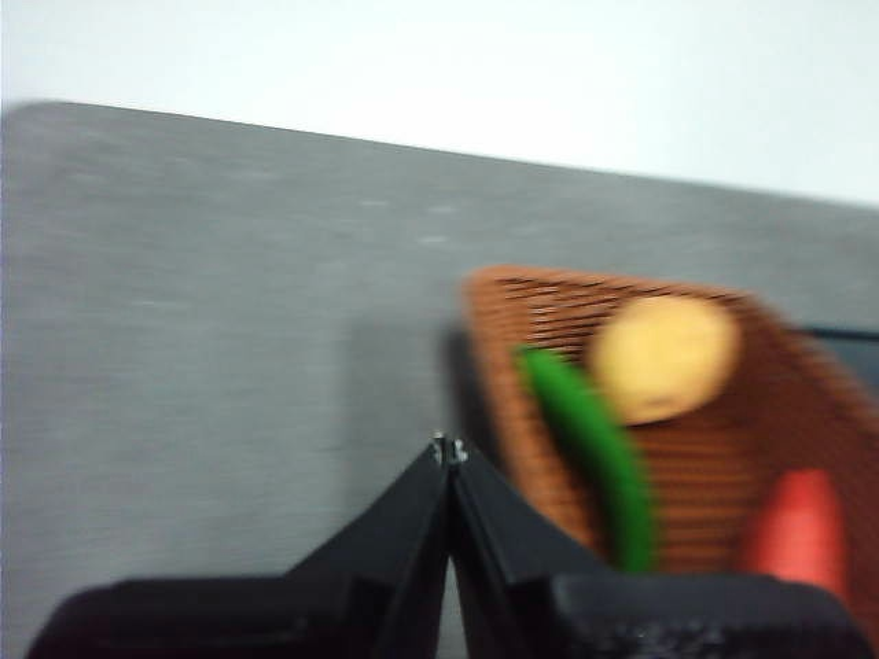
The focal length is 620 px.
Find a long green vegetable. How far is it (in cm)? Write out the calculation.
Position in the image: (599, 460)
Edge pixels: (573, 465), (628, 437)
Size in pixels = √((628 - 573)² + (465 - 437)²) = 62 px
True size ≈ 2.9 cm
Distance = focal length × true size / size in pixels = 620 × 2.9 / 62 = 29.0 cm
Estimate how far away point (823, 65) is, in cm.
77.3
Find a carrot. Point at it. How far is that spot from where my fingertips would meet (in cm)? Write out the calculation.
Where the fingertips would meet: pixel (449, 456), depth ≈ 13.3 cm
Carrot: pixel (804, 529), depth ≈ 26.6 cm
Ahead = object depth - fingertip depth = 26.6 - 13.3 = 13.3 cm
Right of the fingertips ≈ 15.0 cm
Down from the fingertips ≈ 5.8 cm
Distance = √(ahead² + right² + down²) = √(13.3² + 15.0² + 5.8²) = 20.9 cm
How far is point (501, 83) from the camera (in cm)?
72.1
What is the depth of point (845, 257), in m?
0.686
